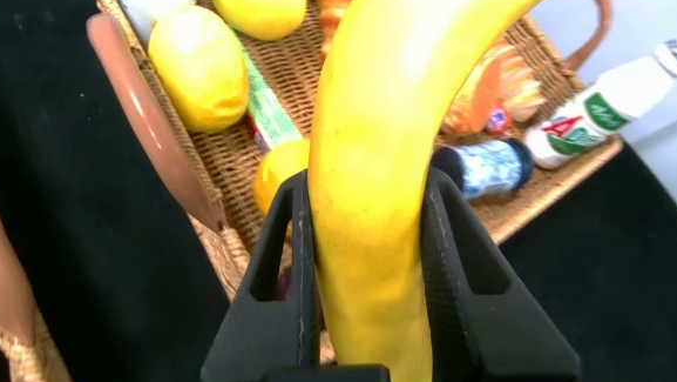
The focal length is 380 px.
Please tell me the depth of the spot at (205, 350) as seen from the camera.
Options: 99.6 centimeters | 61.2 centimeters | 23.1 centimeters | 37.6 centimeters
23.1 centimeters
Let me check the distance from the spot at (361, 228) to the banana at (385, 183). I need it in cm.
1.3 centimeters
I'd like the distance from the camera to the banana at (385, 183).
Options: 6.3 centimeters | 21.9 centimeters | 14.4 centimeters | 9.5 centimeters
9.5 centimeters
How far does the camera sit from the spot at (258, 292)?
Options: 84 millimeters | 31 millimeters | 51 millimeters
84 millimeters
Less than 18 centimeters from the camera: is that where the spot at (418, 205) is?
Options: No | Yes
Yes
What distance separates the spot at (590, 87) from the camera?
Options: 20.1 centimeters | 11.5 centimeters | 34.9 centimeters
34.9 centimeters
